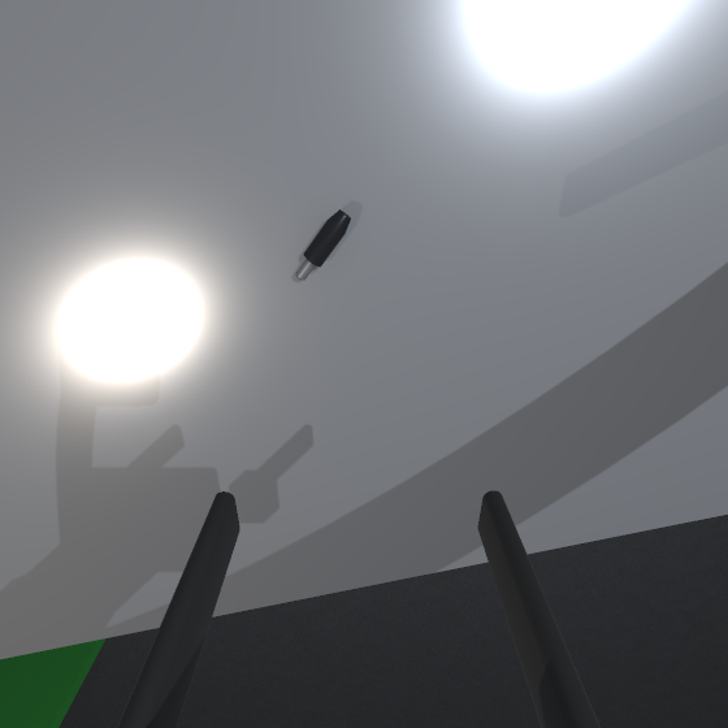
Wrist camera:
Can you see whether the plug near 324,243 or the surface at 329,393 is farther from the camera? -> the surface at 329,393
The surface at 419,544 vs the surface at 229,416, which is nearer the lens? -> the surface at 229,416
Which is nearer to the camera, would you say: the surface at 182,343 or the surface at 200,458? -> the surface at 182,343
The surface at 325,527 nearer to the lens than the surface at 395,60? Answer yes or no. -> no
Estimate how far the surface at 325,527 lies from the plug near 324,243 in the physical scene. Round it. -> 20 cm
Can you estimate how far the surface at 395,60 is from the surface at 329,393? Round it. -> 16 cm
